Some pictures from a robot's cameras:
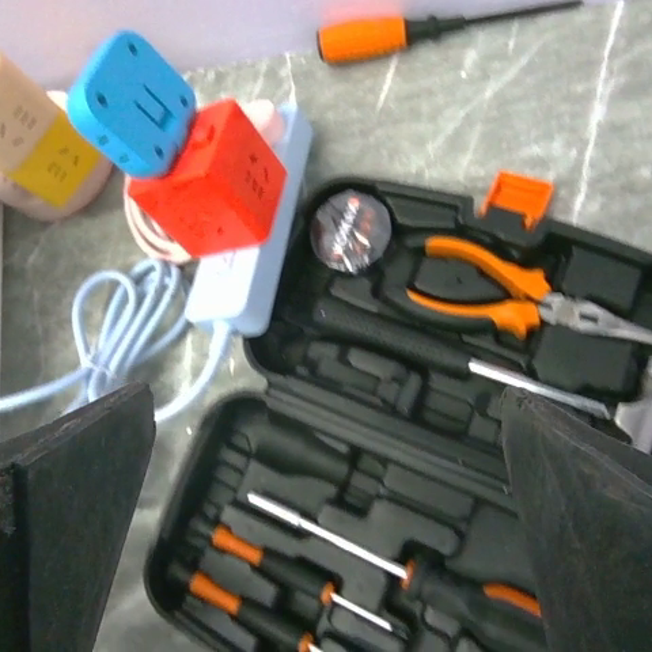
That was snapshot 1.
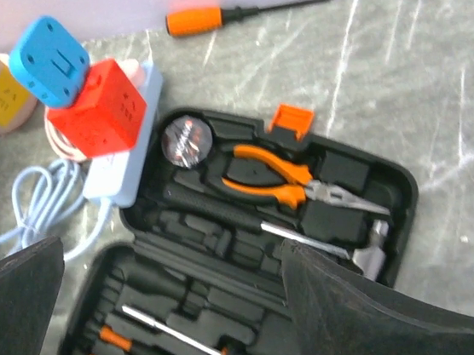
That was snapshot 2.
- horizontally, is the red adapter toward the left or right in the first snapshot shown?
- left
